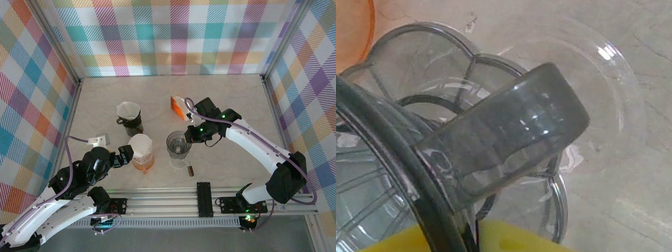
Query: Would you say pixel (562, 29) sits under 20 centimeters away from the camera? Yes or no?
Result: No.
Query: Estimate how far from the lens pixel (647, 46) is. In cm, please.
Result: 22.9
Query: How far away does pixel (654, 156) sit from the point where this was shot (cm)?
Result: 24.2
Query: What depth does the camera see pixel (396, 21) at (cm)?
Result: 28.2
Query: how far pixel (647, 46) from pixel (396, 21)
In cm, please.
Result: 15.6
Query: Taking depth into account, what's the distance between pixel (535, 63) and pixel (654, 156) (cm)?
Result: 8.1
